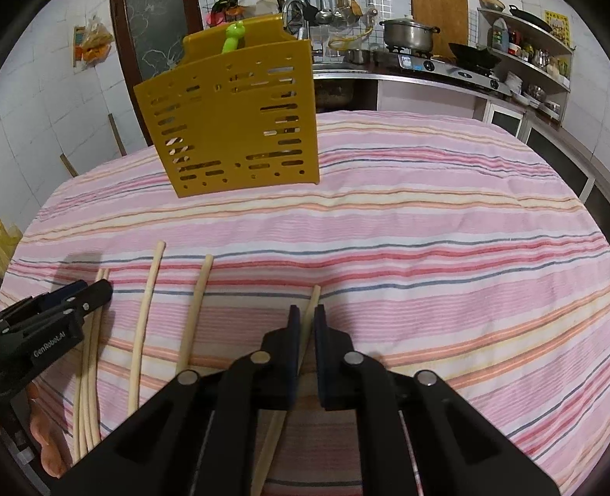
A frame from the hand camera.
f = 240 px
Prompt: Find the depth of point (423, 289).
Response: 0.130 metres

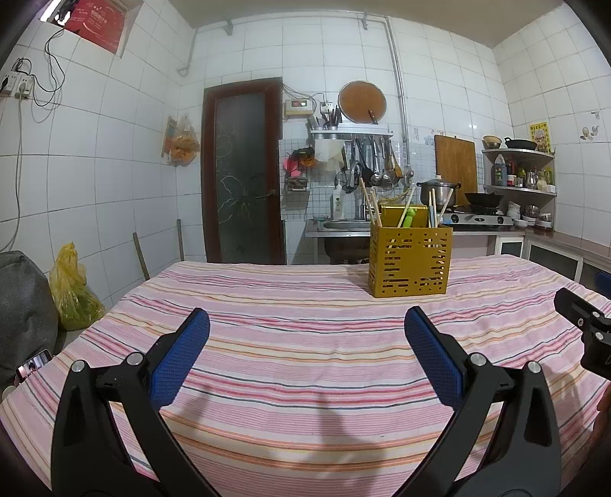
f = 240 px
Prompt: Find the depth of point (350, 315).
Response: 0.348 metres

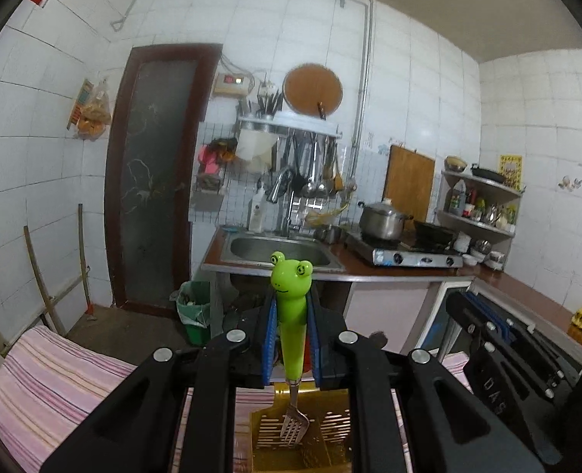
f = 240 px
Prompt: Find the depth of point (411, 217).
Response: 1.104 metres

